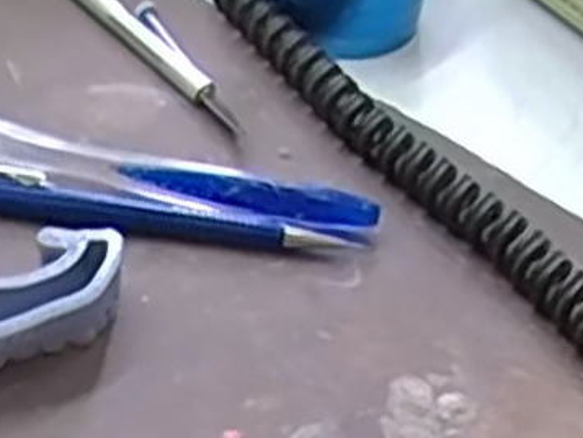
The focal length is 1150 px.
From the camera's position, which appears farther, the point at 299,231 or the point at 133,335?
the point at 299,231

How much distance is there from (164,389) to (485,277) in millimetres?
95

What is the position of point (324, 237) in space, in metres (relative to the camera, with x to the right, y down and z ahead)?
(0.008, 0.005, 0.301)

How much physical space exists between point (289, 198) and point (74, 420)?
3.40 inches

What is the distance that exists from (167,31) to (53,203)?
0.09 m

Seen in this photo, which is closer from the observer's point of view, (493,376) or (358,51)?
(493,376)

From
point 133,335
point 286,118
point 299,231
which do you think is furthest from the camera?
point 286,118

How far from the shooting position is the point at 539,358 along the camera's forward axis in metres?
0.29

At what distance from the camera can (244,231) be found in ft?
0.98

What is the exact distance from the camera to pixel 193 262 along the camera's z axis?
0.29 metres

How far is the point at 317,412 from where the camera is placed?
0.26m

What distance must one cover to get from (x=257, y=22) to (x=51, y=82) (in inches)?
2.70

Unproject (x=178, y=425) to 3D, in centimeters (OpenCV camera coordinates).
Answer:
(-2.5, 4.6, 25.3)

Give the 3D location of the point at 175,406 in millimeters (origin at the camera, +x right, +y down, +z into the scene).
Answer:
(-26, 42, 257)

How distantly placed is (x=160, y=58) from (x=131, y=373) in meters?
0.13

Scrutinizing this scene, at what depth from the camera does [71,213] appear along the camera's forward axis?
29.6 cm

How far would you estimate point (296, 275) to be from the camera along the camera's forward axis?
29.5cm

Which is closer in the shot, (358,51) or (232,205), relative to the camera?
(232,205)

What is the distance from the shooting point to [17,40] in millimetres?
359

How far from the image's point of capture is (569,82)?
15.09 inches

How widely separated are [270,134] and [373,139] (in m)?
0.03

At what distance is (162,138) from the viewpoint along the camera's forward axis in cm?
33.3

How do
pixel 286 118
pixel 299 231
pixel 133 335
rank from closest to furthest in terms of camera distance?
pixel 133 335, pixel 299 231, pixel 286 118
